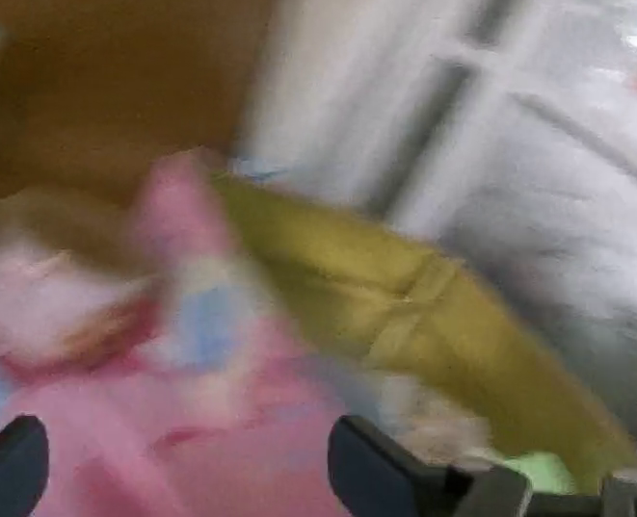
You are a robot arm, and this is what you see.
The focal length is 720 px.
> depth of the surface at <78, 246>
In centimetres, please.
32.8
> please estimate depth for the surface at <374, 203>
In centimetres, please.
76.6
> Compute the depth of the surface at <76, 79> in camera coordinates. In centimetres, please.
51.3
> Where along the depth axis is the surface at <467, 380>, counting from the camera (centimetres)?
59.1
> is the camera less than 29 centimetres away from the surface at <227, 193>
No.
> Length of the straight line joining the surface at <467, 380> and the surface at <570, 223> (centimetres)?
16.8
